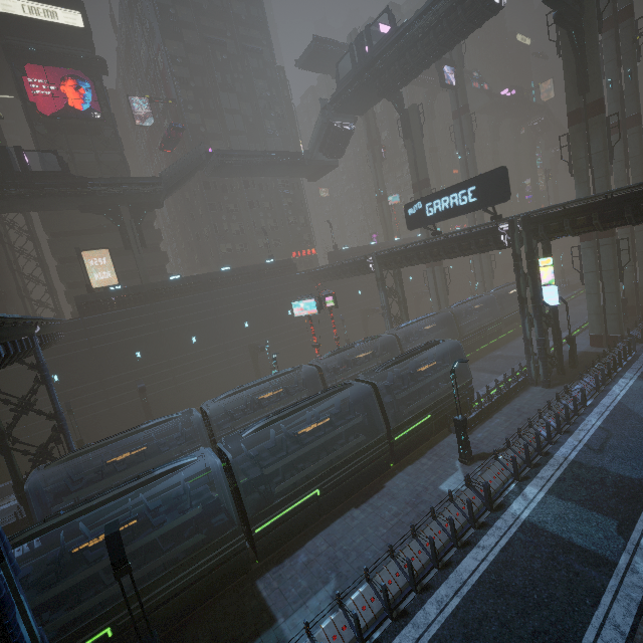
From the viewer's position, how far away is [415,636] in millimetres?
9648

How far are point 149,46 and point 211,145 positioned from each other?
17.0 metres

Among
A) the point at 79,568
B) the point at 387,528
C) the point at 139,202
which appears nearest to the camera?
the point at 79,568

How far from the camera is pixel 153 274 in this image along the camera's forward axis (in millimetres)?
43562

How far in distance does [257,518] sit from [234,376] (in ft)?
84.4

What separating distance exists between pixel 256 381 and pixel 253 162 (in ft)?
99.4

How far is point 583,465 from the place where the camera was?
14.8 m

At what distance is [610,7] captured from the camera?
95.4 ft

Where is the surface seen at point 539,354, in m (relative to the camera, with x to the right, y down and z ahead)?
(15.13, 2.27, 22.36)

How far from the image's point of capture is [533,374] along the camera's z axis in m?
23.0

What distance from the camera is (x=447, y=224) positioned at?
220 ft

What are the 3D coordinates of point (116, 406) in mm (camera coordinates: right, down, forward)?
(-19831, 8194, 31031)

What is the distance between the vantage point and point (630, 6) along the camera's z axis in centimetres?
2814

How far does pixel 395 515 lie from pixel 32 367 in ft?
67.4

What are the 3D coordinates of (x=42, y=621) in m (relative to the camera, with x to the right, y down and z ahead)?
(-9.28, 9.98, 10.70)

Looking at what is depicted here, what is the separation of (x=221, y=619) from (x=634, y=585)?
1339 cm

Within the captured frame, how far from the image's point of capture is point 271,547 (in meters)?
13.7

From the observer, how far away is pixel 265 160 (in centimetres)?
4059

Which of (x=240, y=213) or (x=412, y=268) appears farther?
(x=412, y=268)

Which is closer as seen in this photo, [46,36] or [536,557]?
[536,557]

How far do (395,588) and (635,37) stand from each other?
150 ft

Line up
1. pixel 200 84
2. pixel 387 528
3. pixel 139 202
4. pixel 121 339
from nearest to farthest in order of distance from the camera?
pixel 387 528, pixel 121 339, pixel 139 202, pixel 200 84

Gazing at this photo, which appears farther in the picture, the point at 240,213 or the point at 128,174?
the point at 240,213
